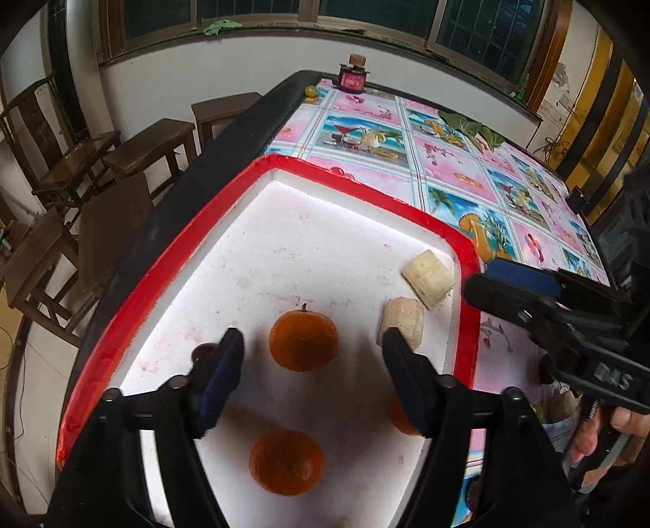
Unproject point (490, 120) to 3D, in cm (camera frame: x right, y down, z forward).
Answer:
(98.6, -80.5, 94.5)

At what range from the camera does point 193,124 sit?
33.03 inches

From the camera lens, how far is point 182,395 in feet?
0.217

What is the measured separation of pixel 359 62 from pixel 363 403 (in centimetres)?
55.6

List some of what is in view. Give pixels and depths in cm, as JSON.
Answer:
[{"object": "round orange tangerine", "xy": [304, 340], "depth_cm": 12.2}]

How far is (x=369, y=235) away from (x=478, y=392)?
158 millimetres

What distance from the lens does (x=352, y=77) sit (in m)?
0.406

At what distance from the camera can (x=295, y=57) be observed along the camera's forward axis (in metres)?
0.917

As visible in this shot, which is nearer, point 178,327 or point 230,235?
point 178,327

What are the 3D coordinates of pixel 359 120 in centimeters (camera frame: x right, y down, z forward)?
(7.6, -23.7, 35.3)

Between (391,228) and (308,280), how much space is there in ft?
0.311

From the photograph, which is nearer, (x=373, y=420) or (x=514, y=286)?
(x=514, y=286)

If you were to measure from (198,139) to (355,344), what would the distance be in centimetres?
122.1

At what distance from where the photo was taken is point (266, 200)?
0.214m

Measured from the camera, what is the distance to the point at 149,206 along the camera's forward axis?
0.571 metres

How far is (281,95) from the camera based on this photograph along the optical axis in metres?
0.389

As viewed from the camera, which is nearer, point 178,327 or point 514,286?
point 514,286

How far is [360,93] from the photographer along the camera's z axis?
44.2 centimetres
